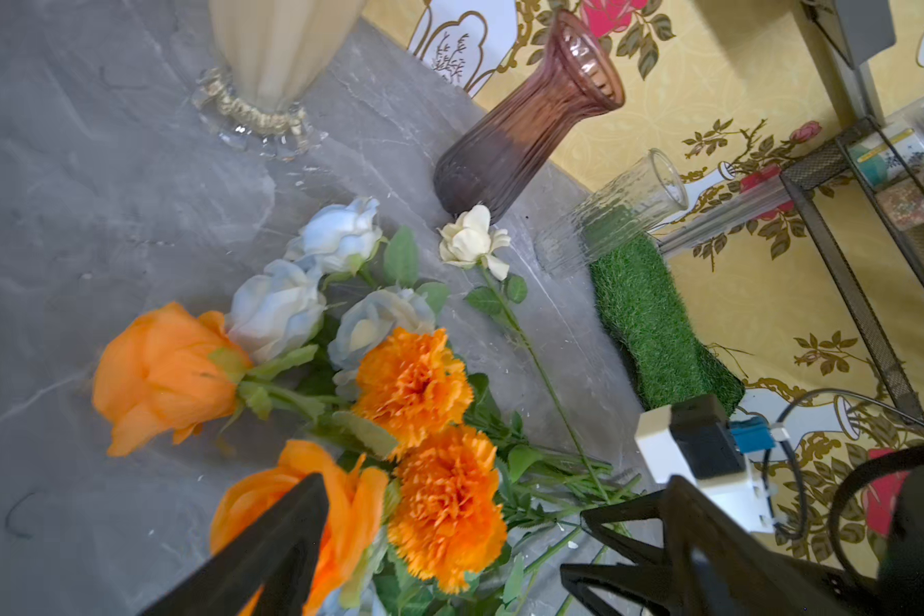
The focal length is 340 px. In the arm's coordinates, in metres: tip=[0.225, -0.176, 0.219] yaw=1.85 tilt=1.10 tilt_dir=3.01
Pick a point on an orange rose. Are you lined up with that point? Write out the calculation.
Orange rose: at (346, 507)
Where the gripper would land, going straight down: (375, 494)
Gap right in the picture ~ -0.012 m
Gap up in the picture ~ -0.005 m
Picture right, in the arm's axes = (cos(yaw), sin(yaw)) = (cos(1.85), sin(1.85)) = (-0.276, 0.961)
Picture up, in the arm's axes = (-sin(yaw), cos(yaw)) = (-0.961, -0.276)
Move = gap right * picture right + gap up * picture up = -0.012 * (-0.276, 0.961) + (-0.005) * (-0.961, -0.276) = (0.008, -0.010) m
Goal = tip + move = (0.225, -0.176) + (0.008, -0.010) = (0.233, -0.186) m
Length of the move = sqrt(0.008**2 + (-0.010)**2) = 0.013 m
Lined up (within 0.02 m)? 0.013 < 0.02, so yes
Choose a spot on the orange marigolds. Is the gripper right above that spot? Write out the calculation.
Orange marigolds: at (447, 507)
Where the gripper would land, going straight down: (375, 494)
Gap right in the picture ~ 0.045 m
Gap up in the picture ~ -0.006 m
Picture right, in the arm's axes = (cos(yaw), sin(yaw)) = (cos(1.85), sin(1.85)) = (-0.276, 0.961)
Picture up, in the arm's axes = (-sin(yaw), cos(yaw)) = (-0.961, -0.276)
Move = gap right * picture right + gap up * picture up = 0.045 * (-0.276, 0.961) + (-0.006) * (-0.961, -0.276) = (-0.007, 0.045) m
Goal = tip + move = (0.225, -0.176) + (-0.007, 0.045) = (0.218, -0.131) m
Length of the move = sqrt((-0.007)**2 + 0.045**2) = 0.046 m
Lined up (within 0.02 m)? 0.046 >= 0.02, so no
